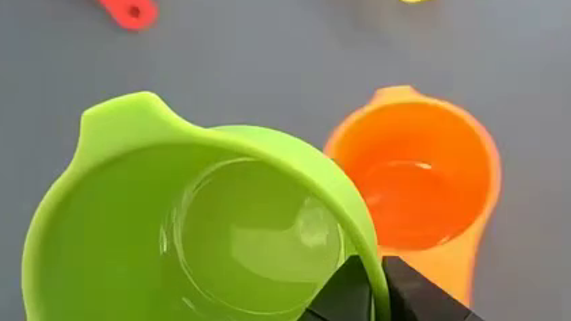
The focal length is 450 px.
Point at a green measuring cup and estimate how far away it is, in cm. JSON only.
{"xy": [201, 222], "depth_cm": 12.9}
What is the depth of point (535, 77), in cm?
29.4
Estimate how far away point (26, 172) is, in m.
0.339
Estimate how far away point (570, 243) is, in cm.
25.3
